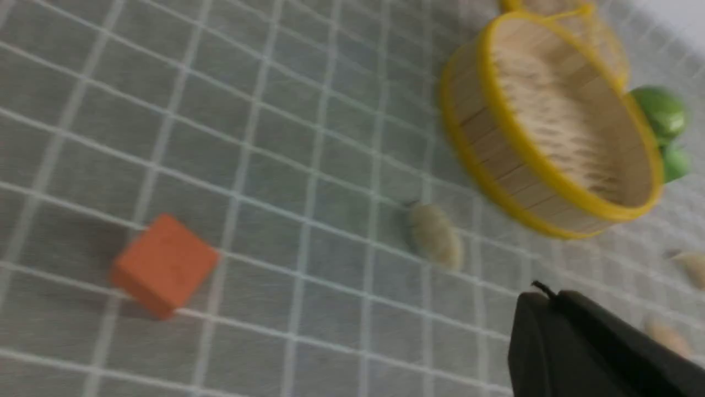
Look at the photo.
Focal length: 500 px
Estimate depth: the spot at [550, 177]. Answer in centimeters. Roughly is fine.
39 cm
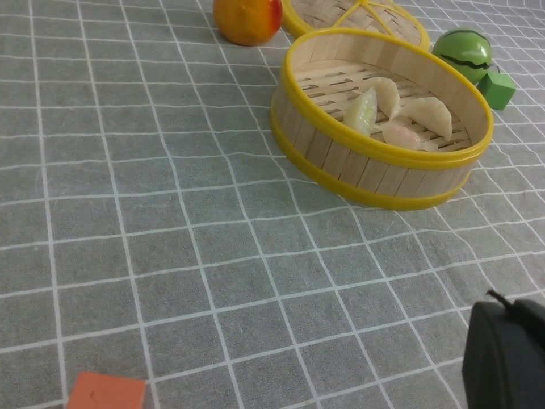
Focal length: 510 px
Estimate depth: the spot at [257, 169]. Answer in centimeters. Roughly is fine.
49 cm
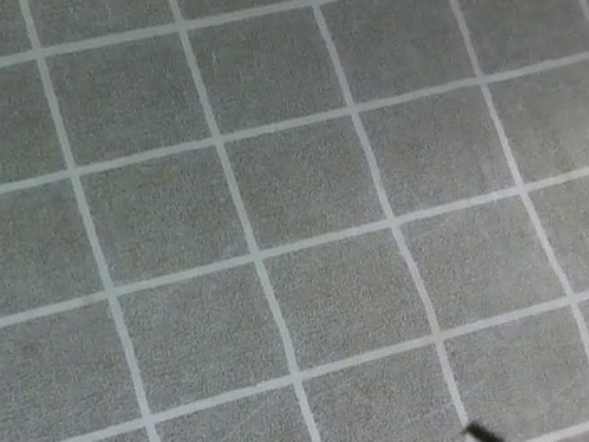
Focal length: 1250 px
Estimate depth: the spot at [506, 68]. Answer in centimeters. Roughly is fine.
45 cm
